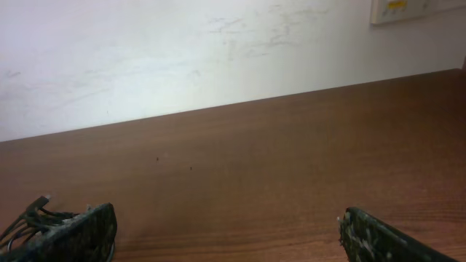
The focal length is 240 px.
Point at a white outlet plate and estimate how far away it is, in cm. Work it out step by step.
Position in the image: (389, 11)
Endpoints: (372, 12), (433, 12)
Apparent span = 433 − 372 = 61 px
Real span ≈ 13.5 cm
Distance = focal length × real span ÷ apparent span = 240 × 13.5 ÷ 61 = 53.1 cm
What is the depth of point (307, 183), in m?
0.339
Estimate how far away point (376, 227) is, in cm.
7.4
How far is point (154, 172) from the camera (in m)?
0.423
